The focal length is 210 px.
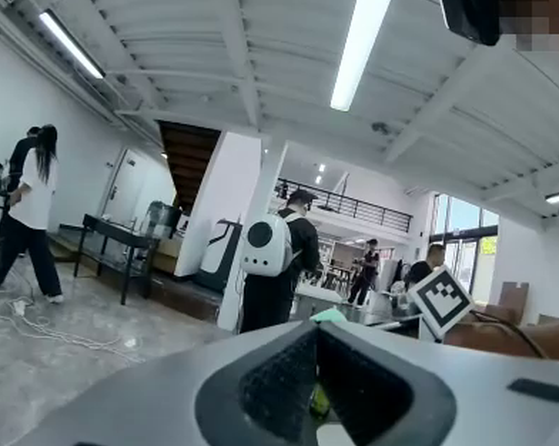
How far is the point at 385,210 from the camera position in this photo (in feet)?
16.820

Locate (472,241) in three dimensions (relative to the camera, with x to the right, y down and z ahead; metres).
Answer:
(5.472, 0.558, 4.759)

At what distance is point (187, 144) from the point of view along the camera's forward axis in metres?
3.662

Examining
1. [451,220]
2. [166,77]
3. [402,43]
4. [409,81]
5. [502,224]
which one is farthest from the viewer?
[451,220]

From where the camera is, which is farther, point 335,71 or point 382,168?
point 382,168

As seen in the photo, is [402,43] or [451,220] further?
[451,220]

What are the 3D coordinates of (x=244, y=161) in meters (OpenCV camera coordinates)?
(-0.612, -1.051, 3.665)

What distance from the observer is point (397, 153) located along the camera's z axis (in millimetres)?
2403

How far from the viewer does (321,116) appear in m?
2.506

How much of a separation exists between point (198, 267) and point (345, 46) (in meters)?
3.262

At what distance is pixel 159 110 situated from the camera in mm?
2957

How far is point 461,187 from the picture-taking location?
2.644m

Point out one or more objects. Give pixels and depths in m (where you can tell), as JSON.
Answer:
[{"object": "dark table", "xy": [121, 247]}, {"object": "strip light", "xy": [360, 39], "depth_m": 1.048}]

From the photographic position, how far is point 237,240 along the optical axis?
10.079 ft

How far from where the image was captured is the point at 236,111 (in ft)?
9.454

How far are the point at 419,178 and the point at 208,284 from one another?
3.431m

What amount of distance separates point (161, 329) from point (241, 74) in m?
2.719

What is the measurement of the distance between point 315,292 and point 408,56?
2.506 metres
